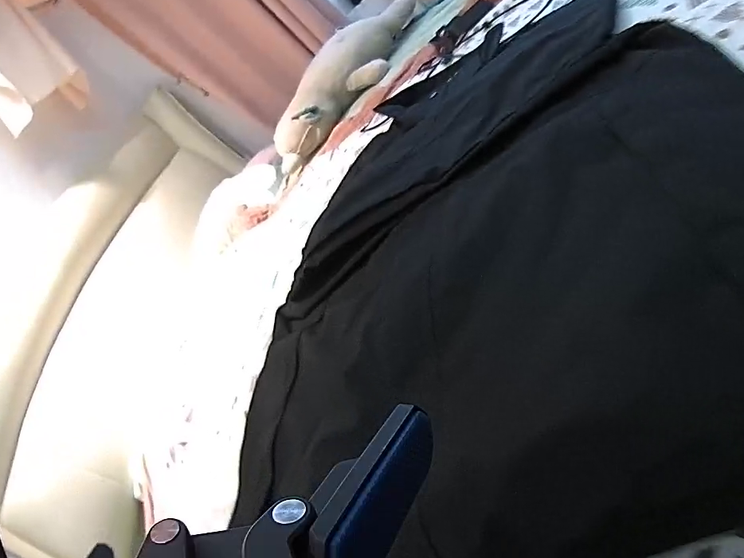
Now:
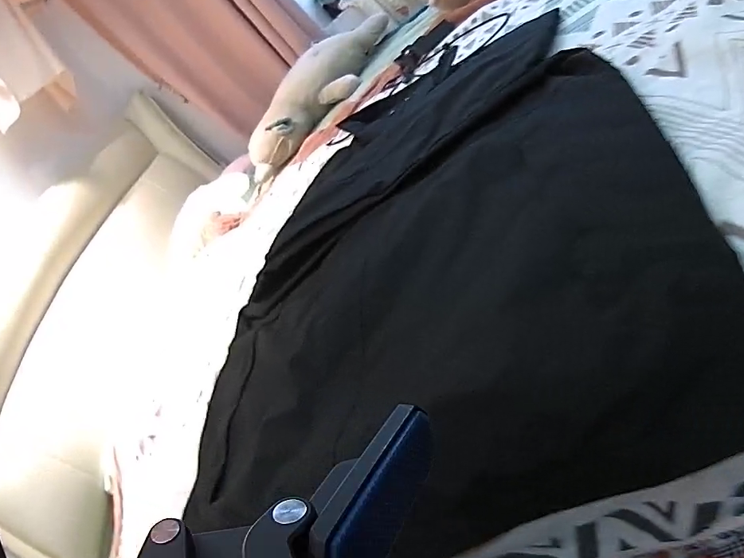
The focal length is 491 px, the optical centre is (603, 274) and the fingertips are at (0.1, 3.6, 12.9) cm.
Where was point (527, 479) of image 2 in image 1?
[670, 511]
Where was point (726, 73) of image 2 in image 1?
out of view
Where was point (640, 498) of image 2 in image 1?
out of view
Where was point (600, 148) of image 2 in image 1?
[713, 127]
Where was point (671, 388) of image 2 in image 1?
out of view
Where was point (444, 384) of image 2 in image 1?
[559, 400]
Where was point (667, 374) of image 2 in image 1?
out of view
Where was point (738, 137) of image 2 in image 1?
out of view
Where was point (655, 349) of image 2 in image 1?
out of view
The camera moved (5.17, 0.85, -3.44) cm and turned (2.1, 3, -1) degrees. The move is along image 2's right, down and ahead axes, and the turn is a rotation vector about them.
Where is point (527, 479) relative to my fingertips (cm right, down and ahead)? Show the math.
In image 1: (670, 511)
Lens distortion: too large to triangulate
Depth ≈ 21.5 cm
Right of the camera ≈ -3.6 cm
Down from the camera ≈ 9.7 cm
From the fingertips = (right, down, depth) − fingertips = (-3.6, 9.7, 21.5) − (0.1, 3.6, 12.9) = (-3.7, 6.1, 8.6) cm
Is that point where the fingertips would close? no
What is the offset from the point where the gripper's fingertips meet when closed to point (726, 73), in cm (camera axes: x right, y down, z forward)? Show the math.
In image 1: out of view, so can't triangulate
Depth ≈ 29.8 cm
Right of the camera ≈ 8.1 cm
Down from the camera ≈ -13.3 cm
From the fingertips = (right, down, depth) − fingertips = (8.1, -13.3, 29.8) − (0.1, 3.6, 12.9) = (8.0, -16.9, 16.9) cm
Is that point where the fingertips would close? no
